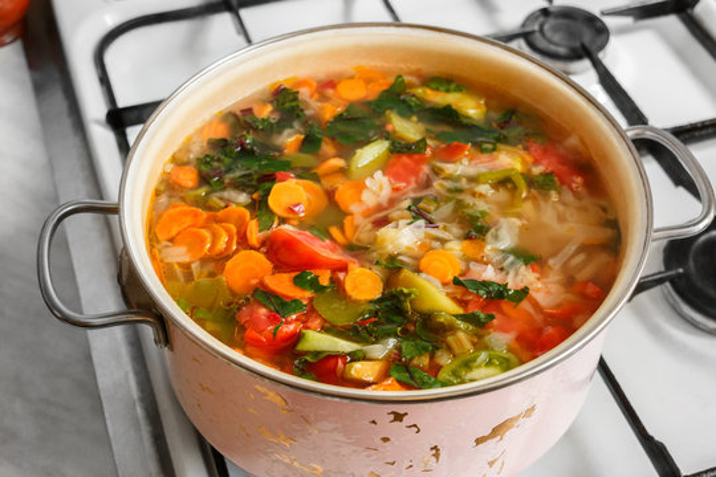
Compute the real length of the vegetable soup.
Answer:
Roughly 0.232 meters
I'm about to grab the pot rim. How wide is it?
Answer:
Roughly 0.214 meters
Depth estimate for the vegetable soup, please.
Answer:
Roughly 0.616 meters
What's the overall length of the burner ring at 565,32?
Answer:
Roughly 0.053 meters
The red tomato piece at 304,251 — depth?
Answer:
Roughly 0.601 meters
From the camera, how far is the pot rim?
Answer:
Roughly 0.499 meters
